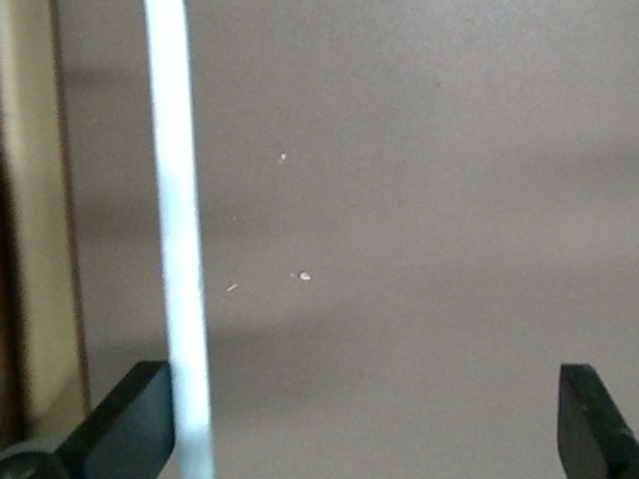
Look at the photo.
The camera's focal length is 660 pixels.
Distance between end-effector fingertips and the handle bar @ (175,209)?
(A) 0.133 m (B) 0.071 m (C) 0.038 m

B

